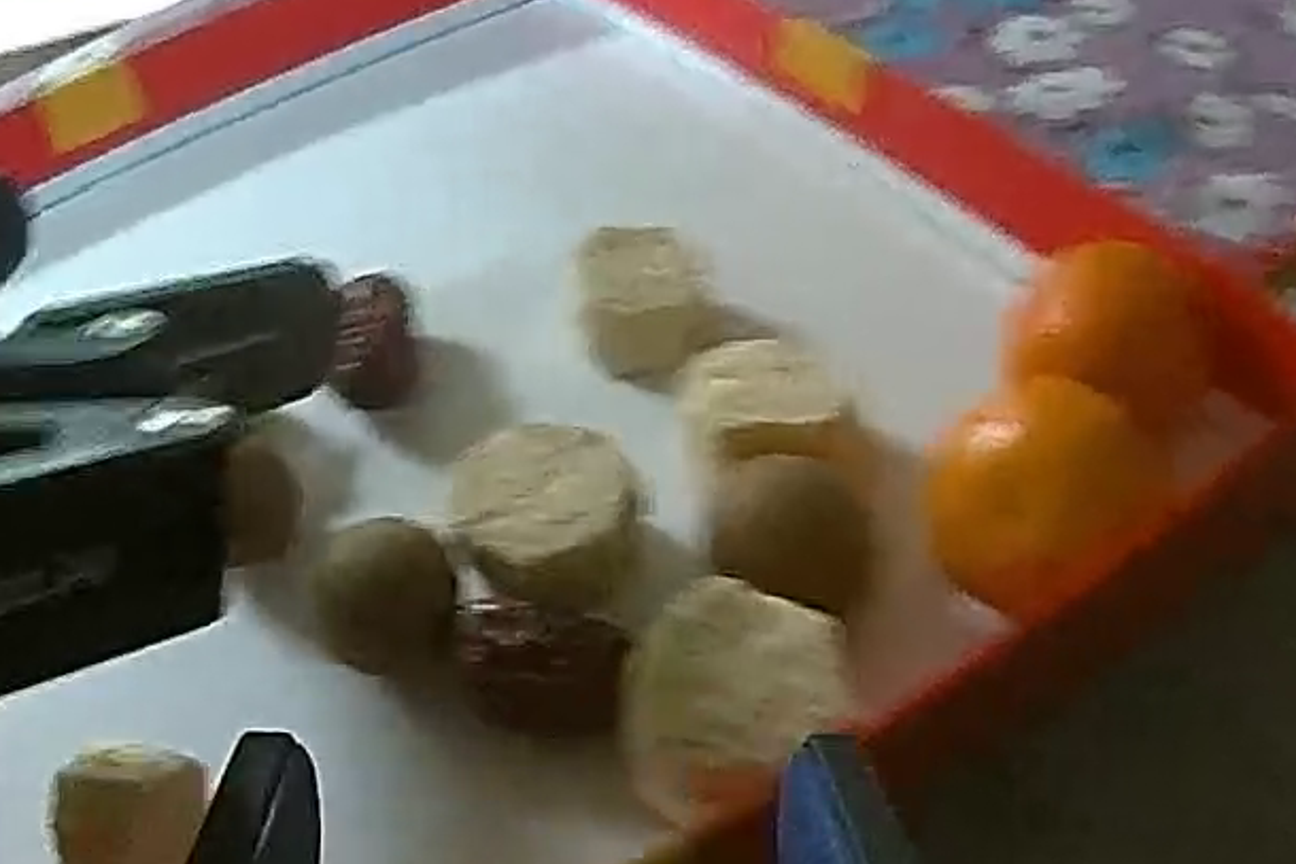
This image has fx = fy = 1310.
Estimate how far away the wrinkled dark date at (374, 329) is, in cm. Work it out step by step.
Real size ≈ 2.5 cm
Endpoints: (374, 274), (374, 410)
Apparent size = 410 - 274 = 136 px
Distance from the camera = focal length * real size / apparent size = 1310 * 2.5 / 136 = 24.1 cm
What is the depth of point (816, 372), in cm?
20.1
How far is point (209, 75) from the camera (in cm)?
33.0
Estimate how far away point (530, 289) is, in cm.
25.5
